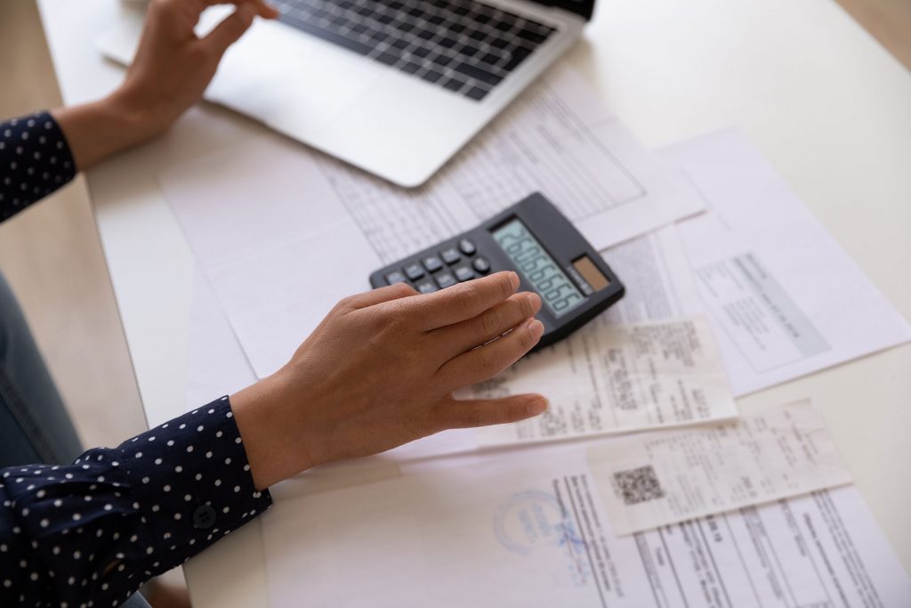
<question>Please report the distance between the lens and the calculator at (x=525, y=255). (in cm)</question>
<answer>Around 61.2 centimeters.</answer>
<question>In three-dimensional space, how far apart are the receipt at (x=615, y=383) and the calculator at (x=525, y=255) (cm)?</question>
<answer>They're about 8.3 centimeters apart.</answer>
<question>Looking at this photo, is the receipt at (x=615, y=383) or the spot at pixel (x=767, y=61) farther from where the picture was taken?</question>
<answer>The spot at pixel (x=767, y=61), it's more distant.</answer>
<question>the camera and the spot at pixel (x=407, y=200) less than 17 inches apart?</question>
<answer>no</answer>
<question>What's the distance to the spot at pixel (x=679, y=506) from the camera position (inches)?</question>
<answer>Roughly 21.3 inches from the viewpoint.</answer>
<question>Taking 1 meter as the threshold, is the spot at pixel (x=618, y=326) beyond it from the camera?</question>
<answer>no</answer>
